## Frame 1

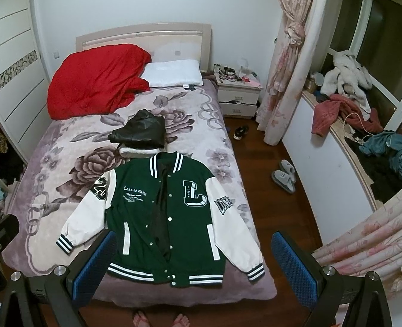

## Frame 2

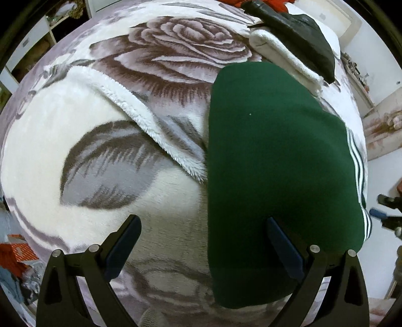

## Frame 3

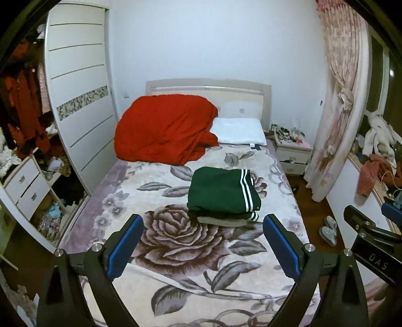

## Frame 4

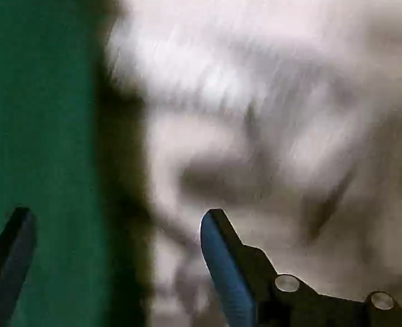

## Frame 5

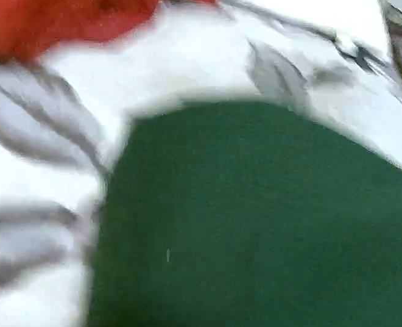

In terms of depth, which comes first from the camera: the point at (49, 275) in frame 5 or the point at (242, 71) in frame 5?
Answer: the point at (49, 275) in frame 5
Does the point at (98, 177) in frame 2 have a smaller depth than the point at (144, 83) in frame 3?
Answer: yes
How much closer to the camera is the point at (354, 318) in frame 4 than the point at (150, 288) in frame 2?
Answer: 6.5 centimetres
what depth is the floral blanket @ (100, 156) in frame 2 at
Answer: about 16.9 centimetres
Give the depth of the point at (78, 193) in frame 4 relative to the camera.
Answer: about 15.4 centimetres
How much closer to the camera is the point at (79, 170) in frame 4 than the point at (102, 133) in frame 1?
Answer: 88.9 centimetres
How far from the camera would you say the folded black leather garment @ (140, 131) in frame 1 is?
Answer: about 88.6 centimetres
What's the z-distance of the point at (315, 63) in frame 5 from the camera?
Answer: about 67.4 centimetres
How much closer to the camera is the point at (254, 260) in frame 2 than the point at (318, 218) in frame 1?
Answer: 104.3 centimetres
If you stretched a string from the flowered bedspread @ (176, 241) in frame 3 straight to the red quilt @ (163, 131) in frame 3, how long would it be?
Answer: about 81.7 centimetres
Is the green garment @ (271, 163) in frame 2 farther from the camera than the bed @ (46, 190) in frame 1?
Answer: no
